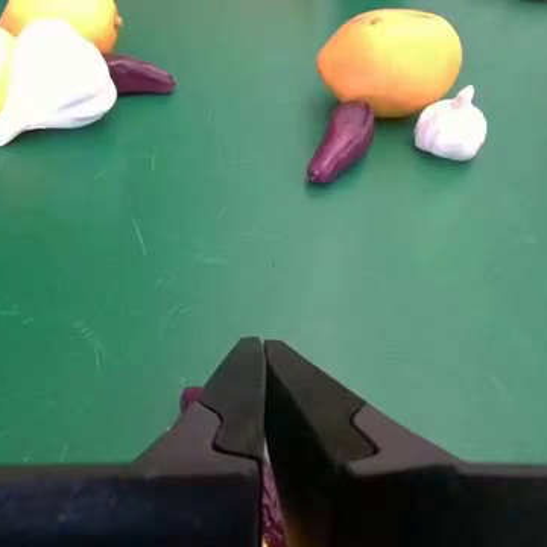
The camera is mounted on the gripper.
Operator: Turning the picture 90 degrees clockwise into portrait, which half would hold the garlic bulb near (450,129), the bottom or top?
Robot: bottom
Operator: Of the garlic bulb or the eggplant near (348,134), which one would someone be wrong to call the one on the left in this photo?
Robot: the garlic bulb
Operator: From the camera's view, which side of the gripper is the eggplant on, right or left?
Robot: right
